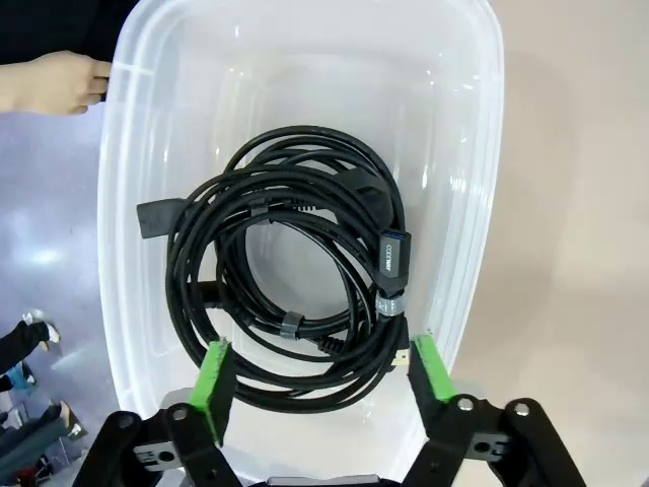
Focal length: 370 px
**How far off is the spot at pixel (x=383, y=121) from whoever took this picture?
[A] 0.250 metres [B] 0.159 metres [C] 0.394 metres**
A

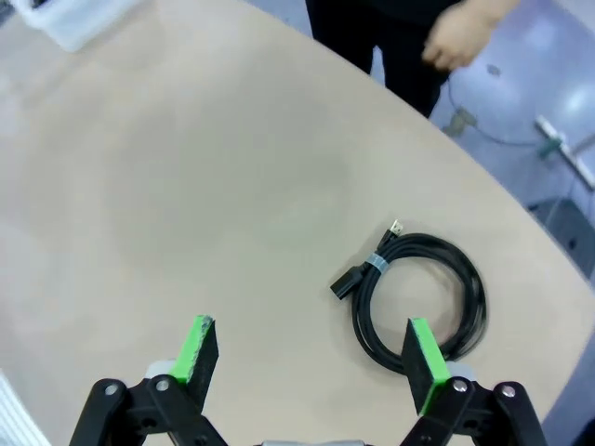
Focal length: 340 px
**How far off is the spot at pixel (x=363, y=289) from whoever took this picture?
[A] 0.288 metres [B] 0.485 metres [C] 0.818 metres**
A

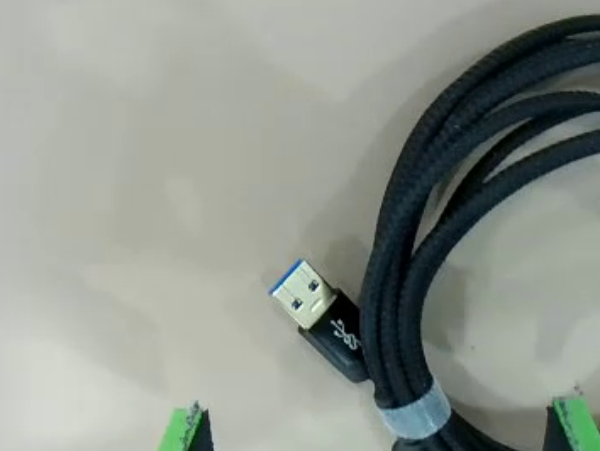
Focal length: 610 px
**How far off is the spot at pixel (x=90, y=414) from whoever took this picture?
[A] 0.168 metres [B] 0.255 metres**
A

